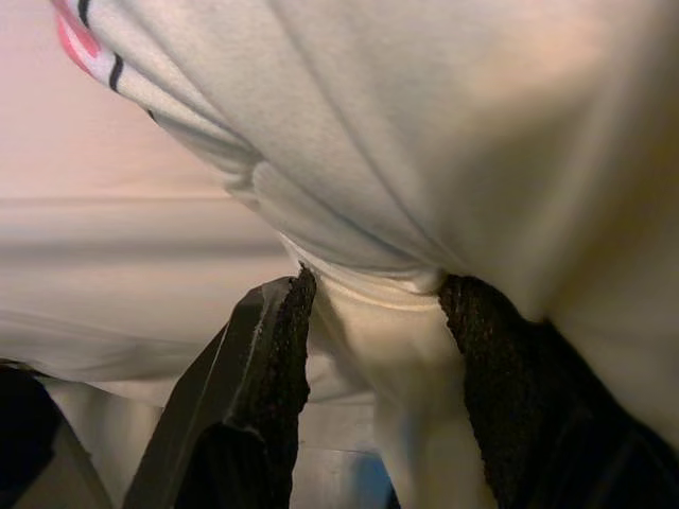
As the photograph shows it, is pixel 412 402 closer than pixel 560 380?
No

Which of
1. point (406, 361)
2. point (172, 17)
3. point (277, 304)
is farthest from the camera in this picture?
point (406, 361)

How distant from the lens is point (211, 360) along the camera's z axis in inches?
2.77

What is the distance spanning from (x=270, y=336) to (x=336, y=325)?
3.9 centimetres

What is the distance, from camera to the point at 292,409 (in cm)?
7.8

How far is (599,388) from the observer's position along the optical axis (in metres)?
0.060

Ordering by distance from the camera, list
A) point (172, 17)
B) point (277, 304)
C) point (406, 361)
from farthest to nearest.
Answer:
1. point (406, 361)
2. point (277, 304)
3. point (172, 17)

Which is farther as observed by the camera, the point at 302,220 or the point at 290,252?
the point at 290,252

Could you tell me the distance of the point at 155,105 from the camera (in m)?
0.072

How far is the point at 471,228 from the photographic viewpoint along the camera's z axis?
0.061 meters

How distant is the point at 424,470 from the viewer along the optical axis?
0.105m

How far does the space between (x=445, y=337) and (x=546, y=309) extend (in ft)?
0.122

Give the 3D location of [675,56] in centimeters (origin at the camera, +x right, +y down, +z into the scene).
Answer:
(4.0, -2.3, 5.1)

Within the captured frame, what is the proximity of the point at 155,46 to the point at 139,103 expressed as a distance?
0.044 ft

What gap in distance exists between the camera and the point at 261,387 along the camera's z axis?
0.065m

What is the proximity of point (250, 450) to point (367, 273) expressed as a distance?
47 millimetres

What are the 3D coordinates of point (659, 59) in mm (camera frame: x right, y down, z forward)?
(38, -23, 51)

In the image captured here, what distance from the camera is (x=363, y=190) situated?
0.203 feet

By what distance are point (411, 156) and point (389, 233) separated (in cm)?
1.8

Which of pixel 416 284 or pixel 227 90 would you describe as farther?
pixel 416 284

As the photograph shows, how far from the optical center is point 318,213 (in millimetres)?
79

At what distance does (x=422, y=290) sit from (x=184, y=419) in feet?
0.184

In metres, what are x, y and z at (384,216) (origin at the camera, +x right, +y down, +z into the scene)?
(0.007, -0.005, 0.066)
